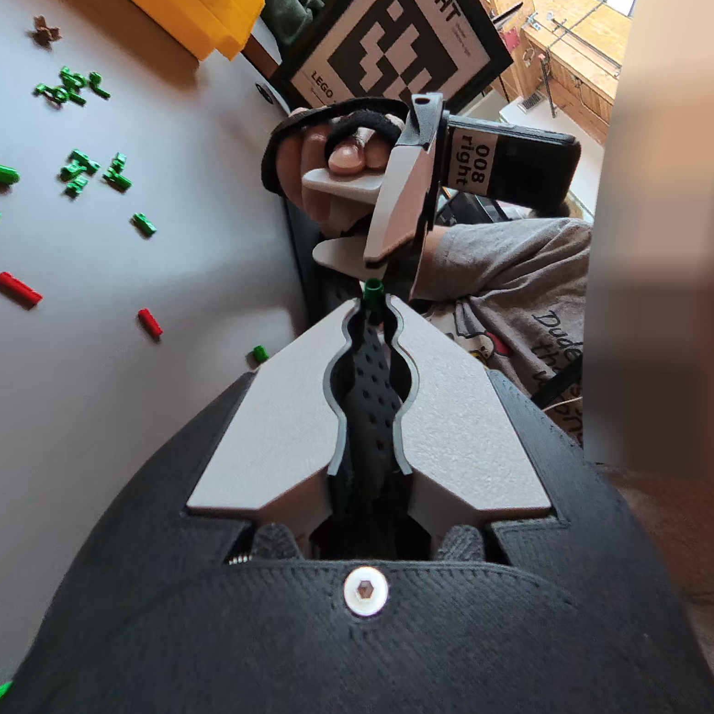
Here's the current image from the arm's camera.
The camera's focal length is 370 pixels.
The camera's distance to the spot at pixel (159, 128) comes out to 294mm.
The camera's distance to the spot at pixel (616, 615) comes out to 51mm.
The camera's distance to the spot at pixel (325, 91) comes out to 599mm.
